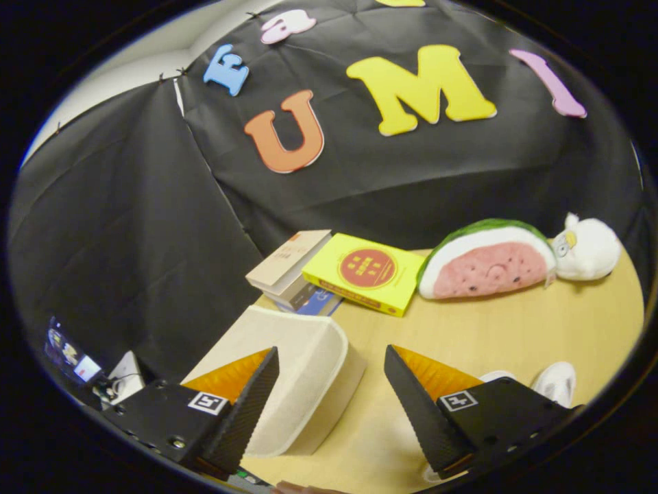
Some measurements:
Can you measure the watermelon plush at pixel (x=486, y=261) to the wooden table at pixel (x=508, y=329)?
6.0in or so.

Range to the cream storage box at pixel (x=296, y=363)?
8.5in.

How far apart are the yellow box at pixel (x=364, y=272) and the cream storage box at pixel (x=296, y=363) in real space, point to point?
It's about 11.8in.

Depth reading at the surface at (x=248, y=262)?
42.8in from the camera.

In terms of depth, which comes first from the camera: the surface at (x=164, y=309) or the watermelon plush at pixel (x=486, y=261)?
Pretty sure it's the watermelon plush at pixel (x=486, y=261).

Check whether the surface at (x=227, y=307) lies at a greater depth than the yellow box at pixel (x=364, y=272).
Yes.

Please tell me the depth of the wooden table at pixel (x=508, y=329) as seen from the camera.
I'd estimate 10.2in.

